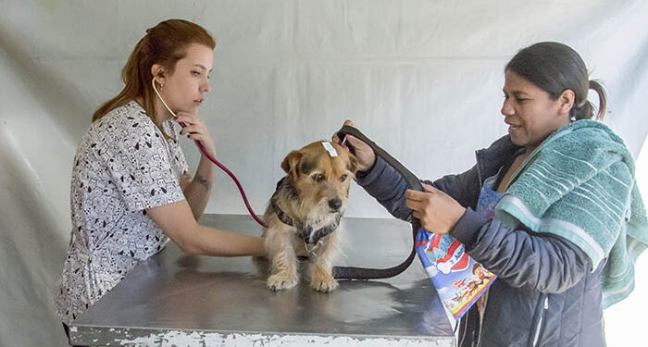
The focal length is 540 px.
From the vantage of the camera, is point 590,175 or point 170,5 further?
point 170,5

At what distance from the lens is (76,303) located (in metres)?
1.81

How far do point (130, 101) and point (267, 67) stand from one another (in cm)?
103

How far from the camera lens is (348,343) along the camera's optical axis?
1.28 m

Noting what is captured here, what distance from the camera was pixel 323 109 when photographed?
278cm

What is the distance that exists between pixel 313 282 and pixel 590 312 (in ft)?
2.57

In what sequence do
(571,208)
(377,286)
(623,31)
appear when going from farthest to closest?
(623,31)
(377,286)
(571,208)

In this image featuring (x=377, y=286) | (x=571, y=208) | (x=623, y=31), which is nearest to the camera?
(x=571, y=208)

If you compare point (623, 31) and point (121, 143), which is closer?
point (121, 143)

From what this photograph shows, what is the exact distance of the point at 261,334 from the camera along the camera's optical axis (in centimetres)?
128

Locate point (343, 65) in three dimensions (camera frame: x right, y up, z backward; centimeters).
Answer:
(10, 55, -274)

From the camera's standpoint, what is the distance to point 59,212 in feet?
9.43

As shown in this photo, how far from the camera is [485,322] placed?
1.61 metres

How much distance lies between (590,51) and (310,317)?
6.59 ft

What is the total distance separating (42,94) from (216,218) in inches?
44.4

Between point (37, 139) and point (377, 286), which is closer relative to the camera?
point (377, 286)

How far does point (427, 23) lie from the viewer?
2.69 meters

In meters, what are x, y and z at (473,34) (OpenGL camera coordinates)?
(0.74, 0.68, -2.66)

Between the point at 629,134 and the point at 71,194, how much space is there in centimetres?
247

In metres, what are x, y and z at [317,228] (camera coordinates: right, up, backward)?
(-0.02, -0.17, -1.70)

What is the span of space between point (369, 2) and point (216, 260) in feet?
5.05

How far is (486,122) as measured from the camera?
273 centimetres

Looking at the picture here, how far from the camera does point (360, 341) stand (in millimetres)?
1282
